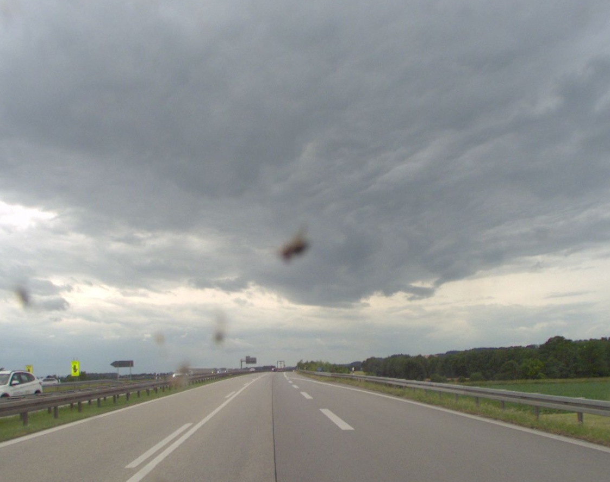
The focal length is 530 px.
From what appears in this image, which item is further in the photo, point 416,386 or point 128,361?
point 128,361

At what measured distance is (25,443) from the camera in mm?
9652

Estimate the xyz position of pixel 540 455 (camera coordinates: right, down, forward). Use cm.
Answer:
(379, 340, 830)

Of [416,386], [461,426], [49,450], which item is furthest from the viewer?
[416,386]

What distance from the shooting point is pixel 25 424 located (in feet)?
41.6

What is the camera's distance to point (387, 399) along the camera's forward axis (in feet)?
72.6

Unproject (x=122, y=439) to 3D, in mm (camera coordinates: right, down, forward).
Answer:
(-3839, 4043, 10204)

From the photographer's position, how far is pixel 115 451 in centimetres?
861

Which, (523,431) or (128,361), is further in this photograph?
(128,361)

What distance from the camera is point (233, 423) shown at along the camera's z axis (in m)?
13.2

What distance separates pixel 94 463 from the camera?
753 centimetres

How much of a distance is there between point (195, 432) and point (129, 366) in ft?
220

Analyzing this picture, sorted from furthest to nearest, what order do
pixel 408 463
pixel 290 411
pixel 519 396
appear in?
pixel 290 411
pixel 519 396
pixel 408 463

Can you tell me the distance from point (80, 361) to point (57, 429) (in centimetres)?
6039

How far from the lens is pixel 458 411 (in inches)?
644

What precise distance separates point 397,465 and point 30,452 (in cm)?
640

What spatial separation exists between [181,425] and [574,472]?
9050mm

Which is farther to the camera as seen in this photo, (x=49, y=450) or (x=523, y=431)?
(x=523, y=431)

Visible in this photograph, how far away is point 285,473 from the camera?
6.86 m

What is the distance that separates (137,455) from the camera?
327 inches

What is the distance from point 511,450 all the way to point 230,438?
537cm

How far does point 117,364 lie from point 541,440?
71703 mm

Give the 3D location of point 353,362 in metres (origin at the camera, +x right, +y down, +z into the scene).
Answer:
(3.91, 9.80, 42.49)
